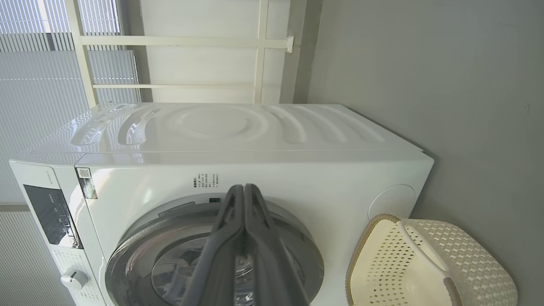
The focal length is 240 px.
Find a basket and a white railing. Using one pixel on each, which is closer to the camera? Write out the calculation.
Basket: at (479, 261), depth ≈ 32.2 cm
White railing: at (168, 39), depth ≈ 97.2 cm
Depths: 32.2 < 97.2
Answer: basket
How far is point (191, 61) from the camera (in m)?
1.050
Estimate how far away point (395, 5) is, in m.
0.546
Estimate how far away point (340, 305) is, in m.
0.621
